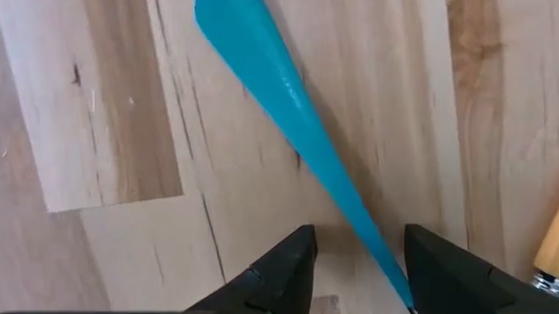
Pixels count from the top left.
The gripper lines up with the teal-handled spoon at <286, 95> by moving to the left.
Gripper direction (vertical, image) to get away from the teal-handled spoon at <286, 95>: down.
